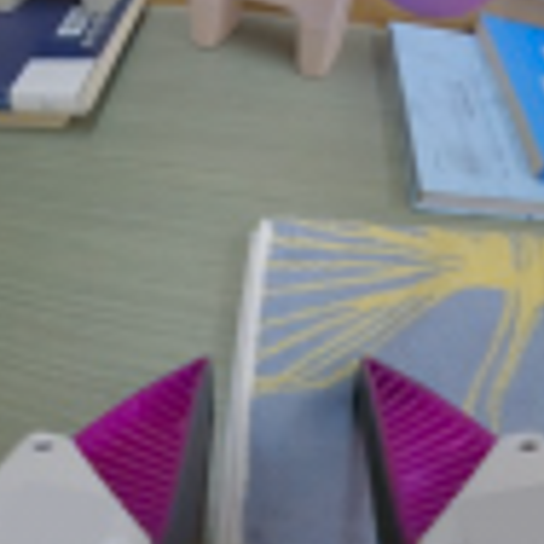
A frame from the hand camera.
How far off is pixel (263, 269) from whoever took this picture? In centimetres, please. Estimated at 23.7 cm.
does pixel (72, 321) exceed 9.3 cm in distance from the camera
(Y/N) Y
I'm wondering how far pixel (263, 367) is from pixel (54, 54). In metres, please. Approximately 0.227 m.
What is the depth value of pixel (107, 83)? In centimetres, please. The depth is 31.0 cm.
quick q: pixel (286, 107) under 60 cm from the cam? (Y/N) Y
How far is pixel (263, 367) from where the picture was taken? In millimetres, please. Approximately 215 mm.
